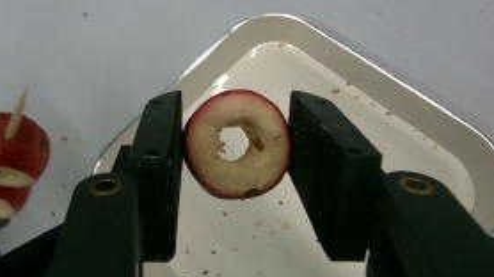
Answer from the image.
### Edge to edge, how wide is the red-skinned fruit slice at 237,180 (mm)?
22

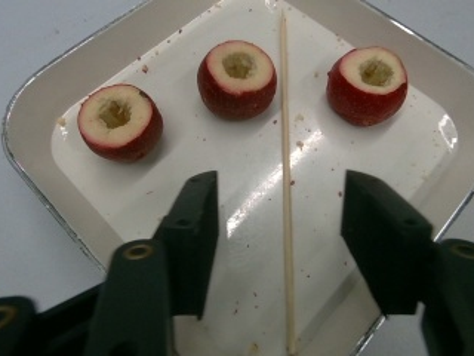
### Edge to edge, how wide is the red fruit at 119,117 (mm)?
30

